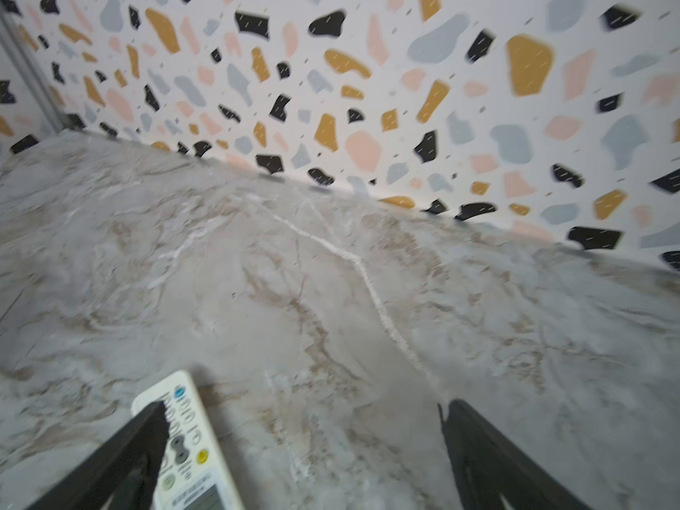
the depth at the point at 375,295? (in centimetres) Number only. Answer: 34.3
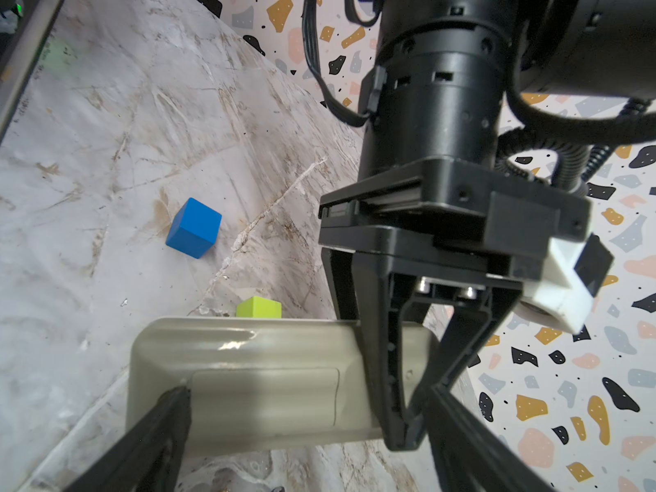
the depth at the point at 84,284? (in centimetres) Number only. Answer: 16.6
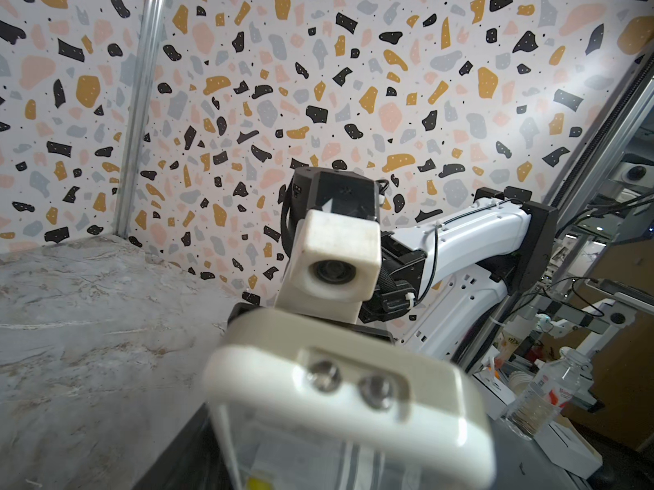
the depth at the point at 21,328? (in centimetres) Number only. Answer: 37.4
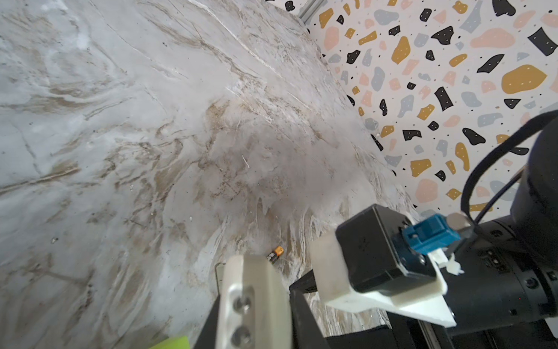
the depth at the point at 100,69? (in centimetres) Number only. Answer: 23.8
